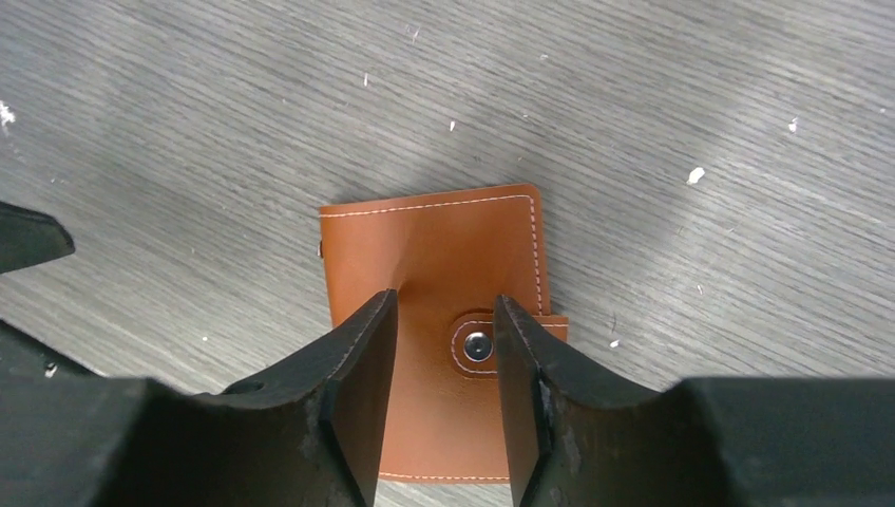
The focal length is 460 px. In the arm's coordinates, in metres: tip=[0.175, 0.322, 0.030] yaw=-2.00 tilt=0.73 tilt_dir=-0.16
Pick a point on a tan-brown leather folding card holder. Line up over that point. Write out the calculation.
Tan-brown leather folding card holder: at (449, 247)
Going straight down, the gripper lands at: (444, 303)
Error right in the picture ≈ 0.002 m
Error up in the picture ≈ 0.018 m
Picture right, in the arm's axes = (cos(yaw), sin(yaw)) = (cos(-2.00), sin(-2.00)) = (-0.416, -0.909)
Picture up, in the arm's axes = (-sin(yaw), cos(yaw)) = (0.909, -0.416)
Move = error right · picture right + error up · picture up = 0.002 · (-0.416, -0.909) + 0.018 · (0.909, -0.416) = (0.016, -0.009) m
New position = tip + move = (0.175, 0.322) + (0.016, -0.009) = (0.191, 0.313) m
Distance to move = √(0.016² + (-0.009)²) = 0.018 m
Lined up to begin with (within 0.02 m)? 0.018 < 0.02, so yes
